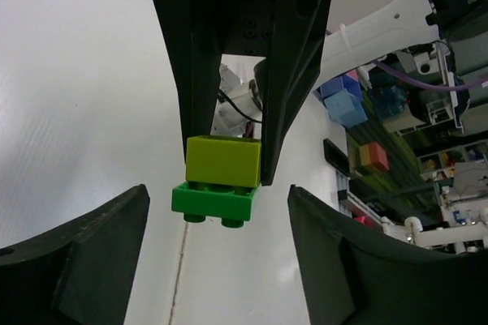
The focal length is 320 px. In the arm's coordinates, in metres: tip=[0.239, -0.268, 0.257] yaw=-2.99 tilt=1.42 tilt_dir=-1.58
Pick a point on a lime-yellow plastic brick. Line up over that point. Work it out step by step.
Lime-yellow plastic brick: at (218, 160)
Going straight down, the gripper lands at: (216, 193)
Offset right in the image: about -0.013 m
Offset up in the image: about 0.007 m
Image right, in the arm's axes = (cos(yaw), sin(yaw)) = (cos(-2.99), sin(-2.99)) = (-0.989, -0.151)
Image up, in the arm's axes = (-sin(yaw), cos(yaw)) = (0.151, -0.989)
Move = offset right * image right + offset up * image up = -0.013 * (-0.989, -0.151) + 0.007 * (0.151, -0.989) = (0.014, -0.005) m
New position = tip + move = (0.239, -0.268) + (0.014, -0.005) = (0.253, -0.273) m
Distance to move = sqrt(0.014^2 + (-0.005)^2) = 0.015 m
Lined up to begin with (within 0.02 m)? 0.015 < 0.02, so yes
